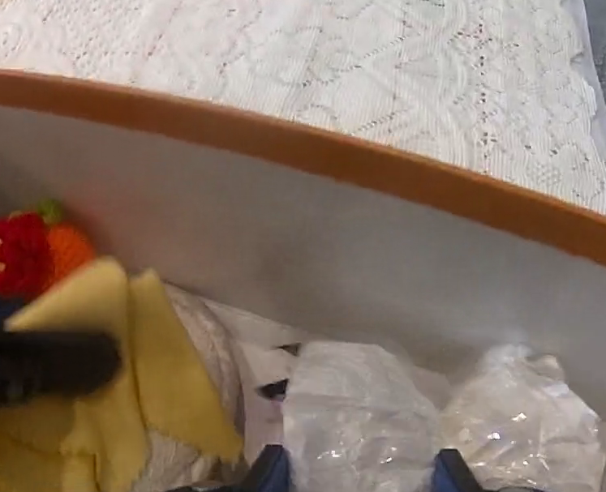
Figure out whether the point at column 538, row 412 or the point at column 422, row 130 is nearer the camera.
A. the point at column 422, row 130
B. the point at column 538, row 412
B

checking depth order, the point at column 150, row 403 or the point at column 311, row 364 nearer the camera?
A. the point at column 150, row 403
B. the point at column 311, row 364
B

Quick check: how far is the yellow cloth at column 148, row 373 from the point at column 422, row 130?
A. 10.8 centimetres
B. 31.7 centimetres
C. 18.5 centimetres
C

Is the yellow cloth at column 148, row 373 nearer than 9.4 centimetres to the camera or not?
A. Yes
B. No
B

the camera and the point at column 358, row 2 less than 17 centimetres apart?
A. Yes
B. No
B

Tell me which of the point at column 126, row 484 and the point at column 320, row 490 is more distant from the lens.
A. the point at column 126, row 484
B. the point at column 320, row 490
A

What is the Euclidean distance between the point at column 320, row 490 and the point at column 538, row 412?
A. 6.3 centimetres
B. 9.0 centimetres
A

